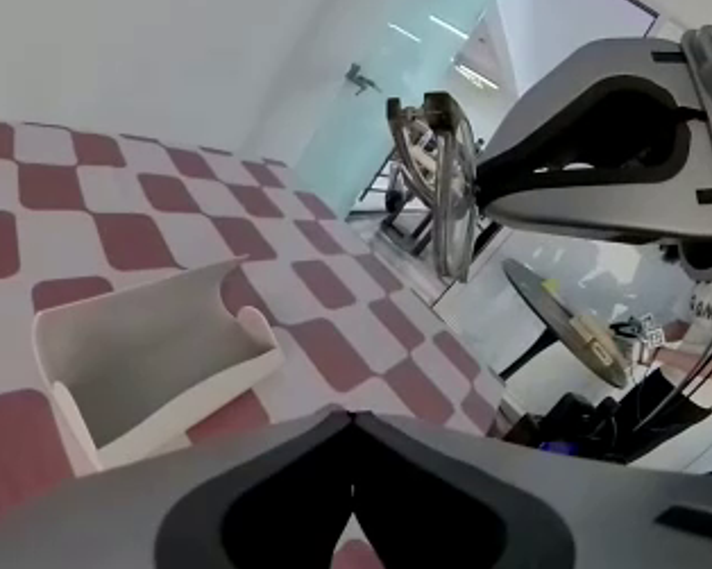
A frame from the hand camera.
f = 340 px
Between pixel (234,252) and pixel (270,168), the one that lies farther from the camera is pixel (270,168).
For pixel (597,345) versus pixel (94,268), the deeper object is pixel (597,345).
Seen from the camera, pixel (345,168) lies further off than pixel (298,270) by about 1464 mm.
